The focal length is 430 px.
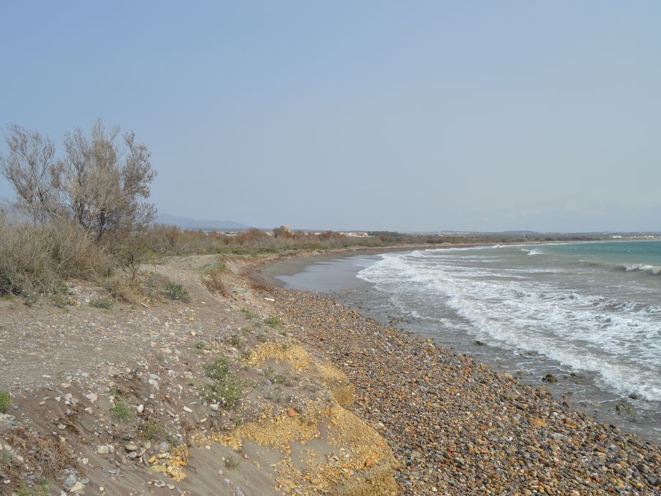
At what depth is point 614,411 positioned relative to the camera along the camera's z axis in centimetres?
726

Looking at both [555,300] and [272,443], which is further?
[555,300]

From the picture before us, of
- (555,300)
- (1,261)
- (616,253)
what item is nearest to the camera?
(1,261)

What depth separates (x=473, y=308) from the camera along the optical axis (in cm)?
1611

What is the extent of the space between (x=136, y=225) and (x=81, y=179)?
6.60 feet

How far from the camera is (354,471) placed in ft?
16.8

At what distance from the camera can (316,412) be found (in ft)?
19.8

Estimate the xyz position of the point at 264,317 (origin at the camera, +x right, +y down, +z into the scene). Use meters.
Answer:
(-1.86, 1.97, 12.09)

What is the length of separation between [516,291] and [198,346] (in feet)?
55.5

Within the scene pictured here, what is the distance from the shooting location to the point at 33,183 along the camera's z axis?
1314 centimetres

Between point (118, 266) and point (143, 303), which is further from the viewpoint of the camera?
point (118, 266)

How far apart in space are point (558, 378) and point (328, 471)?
20.3 ft

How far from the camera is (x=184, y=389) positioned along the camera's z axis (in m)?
5.75

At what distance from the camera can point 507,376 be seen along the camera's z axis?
8.95m

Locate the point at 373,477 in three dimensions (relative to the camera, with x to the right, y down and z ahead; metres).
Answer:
(0.51, 2.73, 5.04)

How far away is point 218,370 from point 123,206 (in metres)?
8.82

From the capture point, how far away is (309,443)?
5.48 m

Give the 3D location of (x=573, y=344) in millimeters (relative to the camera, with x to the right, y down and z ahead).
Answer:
(6550, 2610, 11257)

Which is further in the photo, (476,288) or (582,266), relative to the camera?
(582,266)

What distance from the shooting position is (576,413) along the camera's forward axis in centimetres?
712

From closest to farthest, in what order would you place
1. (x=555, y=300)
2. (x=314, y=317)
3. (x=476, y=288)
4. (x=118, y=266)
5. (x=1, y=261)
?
(x=1, y=261) → (x=118, y=266) → (x=314, y=317) → (x=555, y=300) → (x=476, y=288)

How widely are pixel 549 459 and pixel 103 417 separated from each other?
18.2 feet

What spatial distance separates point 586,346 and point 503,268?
2320cm
